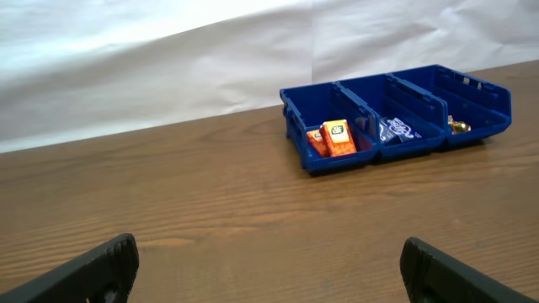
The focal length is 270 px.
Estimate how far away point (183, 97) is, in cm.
58.6
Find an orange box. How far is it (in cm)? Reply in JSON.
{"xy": [335, 133], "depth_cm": 39.4}
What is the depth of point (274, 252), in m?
0.292
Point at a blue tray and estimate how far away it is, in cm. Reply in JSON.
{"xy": [418, 95], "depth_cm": 40.9}
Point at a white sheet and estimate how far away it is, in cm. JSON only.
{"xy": [119, 66], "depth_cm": 53.3}
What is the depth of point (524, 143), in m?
0.404
